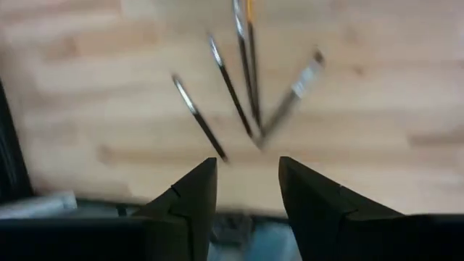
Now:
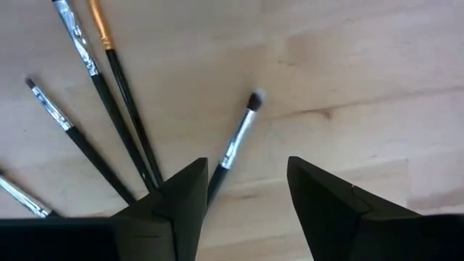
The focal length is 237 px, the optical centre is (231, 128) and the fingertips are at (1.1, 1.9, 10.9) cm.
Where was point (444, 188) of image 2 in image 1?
[443, 129]
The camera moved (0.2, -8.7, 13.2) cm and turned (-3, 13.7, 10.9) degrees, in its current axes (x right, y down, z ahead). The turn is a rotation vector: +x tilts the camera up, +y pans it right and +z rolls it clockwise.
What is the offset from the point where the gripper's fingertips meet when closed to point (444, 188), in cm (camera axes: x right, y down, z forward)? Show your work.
In image 1: (443, 129)
Lens distortion: small
With the camera's turn undone = (443, 129) rotated by (3, -13.7, -10.9) degrees = (355, 88)
Shift in y = 88 - 188 = -100 px
Pixels from centre = 88 - 128 = -40 px
Depth = (focal length × move down - pixels from centre × move ahead) / shift = (237 × (-8.7) - (-40) × 13.2) / (-100) = (-2061.9 - (-528)) / (-100) = -1533.9 / (-100) = 15.3 cm
Right of the camera ≈ 14.0 cm
Down from the camera ≈ 4.0 cm
Offset = (right, down, depth) - fingertips = (14.0, 4.0, 15.3) - (1.1, 1.9, 10.9) = (12.9, 2.1, 4.4) cm
Between the fingers? no
